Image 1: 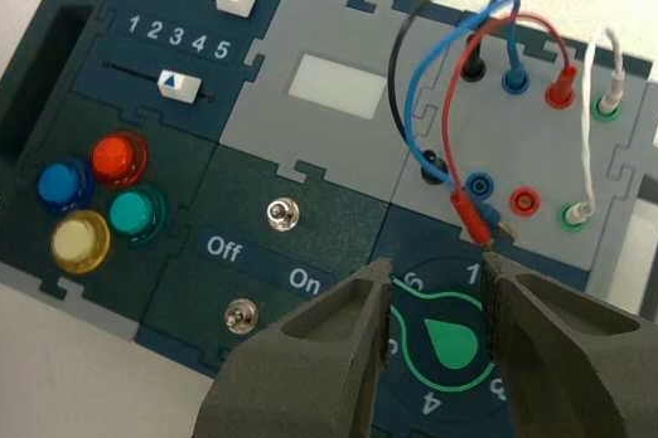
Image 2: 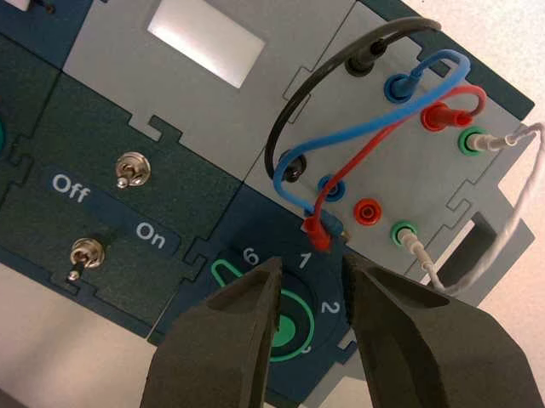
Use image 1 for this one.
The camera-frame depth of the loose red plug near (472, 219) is 24cm.
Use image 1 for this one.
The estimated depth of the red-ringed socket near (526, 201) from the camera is 25cm.
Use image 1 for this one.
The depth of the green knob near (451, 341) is 23cm.
